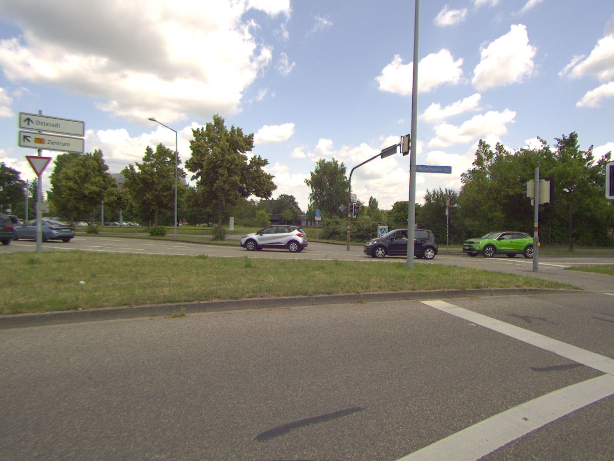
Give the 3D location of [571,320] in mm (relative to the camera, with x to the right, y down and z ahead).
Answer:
(4130, 1346, 5958)

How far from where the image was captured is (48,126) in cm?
1353

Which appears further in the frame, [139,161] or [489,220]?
[139,161]

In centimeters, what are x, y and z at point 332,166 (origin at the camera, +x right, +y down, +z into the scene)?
(393, -965, 5953)

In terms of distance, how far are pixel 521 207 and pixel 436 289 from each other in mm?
29415

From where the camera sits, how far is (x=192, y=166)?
33520 mm

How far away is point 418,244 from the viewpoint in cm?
1875

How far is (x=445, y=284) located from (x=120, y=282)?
647cm

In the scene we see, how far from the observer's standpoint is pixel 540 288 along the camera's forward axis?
8.69 m

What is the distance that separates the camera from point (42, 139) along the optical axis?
13430mm

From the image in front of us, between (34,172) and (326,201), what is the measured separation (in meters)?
47.0

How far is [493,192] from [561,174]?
4691 millimetres

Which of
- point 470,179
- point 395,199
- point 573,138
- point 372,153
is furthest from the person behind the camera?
point 395,199

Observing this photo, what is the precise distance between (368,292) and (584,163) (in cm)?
2598

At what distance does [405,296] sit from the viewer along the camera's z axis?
753cm

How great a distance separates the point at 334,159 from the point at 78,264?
169 ft

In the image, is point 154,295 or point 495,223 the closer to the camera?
point 154,295

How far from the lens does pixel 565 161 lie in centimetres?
2559

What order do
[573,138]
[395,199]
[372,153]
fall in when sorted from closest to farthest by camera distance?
[372,153] → [573,138] → [395,199]

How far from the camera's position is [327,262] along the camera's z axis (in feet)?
35.0

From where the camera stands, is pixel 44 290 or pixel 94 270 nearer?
pixel 44 290

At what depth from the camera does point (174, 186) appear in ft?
113

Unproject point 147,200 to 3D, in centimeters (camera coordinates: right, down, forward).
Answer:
(-1674, -301, 3938)
